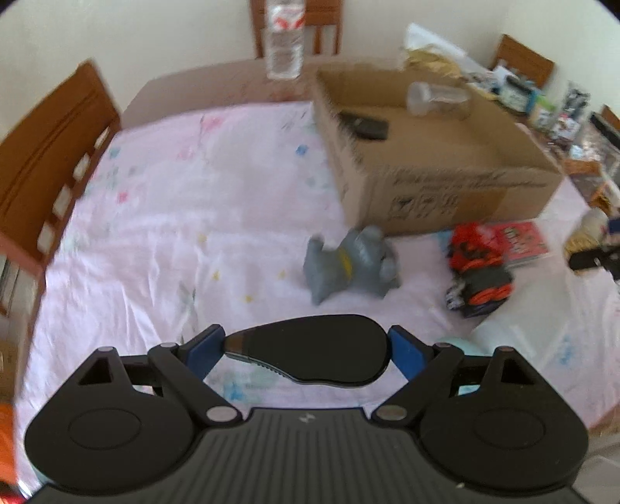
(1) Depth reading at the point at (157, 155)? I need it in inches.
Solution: about 12.7 inches
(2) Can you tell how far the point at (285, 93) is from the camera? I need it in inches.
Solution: about 16.8 inches
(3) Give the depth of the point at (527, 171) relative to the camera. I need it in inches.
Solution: about 7.9 inches
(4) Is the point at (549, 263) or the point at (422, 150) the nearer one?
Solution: the point at (549, 263)
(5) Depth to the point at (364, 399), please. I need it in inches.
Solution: about 7.0 inches
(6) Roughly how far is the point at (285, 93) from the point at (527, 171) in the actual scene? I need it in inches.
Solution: about 15.2 inches
